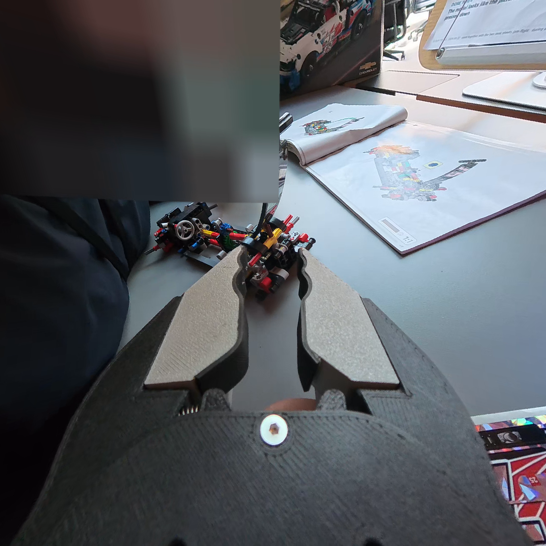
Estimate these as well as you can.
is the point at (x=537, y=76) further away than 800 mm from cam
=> no
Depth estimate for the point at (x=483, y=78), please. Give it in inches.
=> 16 in
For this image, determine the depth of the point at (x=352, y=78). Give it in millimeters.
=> 647 mm
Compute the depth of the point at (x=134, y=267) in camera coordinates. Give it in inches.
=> 12 in
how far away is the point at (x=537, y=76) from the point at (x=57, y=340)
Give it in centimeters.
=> 67 cm
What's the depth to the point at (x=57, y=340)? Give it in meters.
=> 0.17 m
